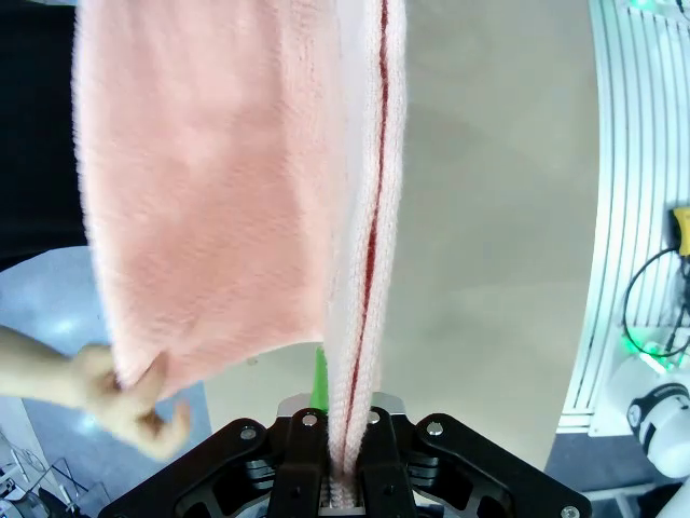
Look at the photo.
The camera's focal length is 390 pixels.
Q1. What's the depth of pixel (601, 494) in this frame (mm)? Number only.
A1. 1452

Q2. I want to know how far pixel (564, 378) is from the camera. (Unit: mm) Number only.
A2. 496

Q3. Guess how far pixel (613, 50) is from the lens. (Unit: mm) Number only.
A3. 487

Q4. In terms of distance from the camera, does pixel (94, 472) exceed pixel (513, 148)? Return a boolean.
A4. True

Q5. From where this photo was taken, how far away is pixel (415, 36) (mm)? Number only.
A5. 444

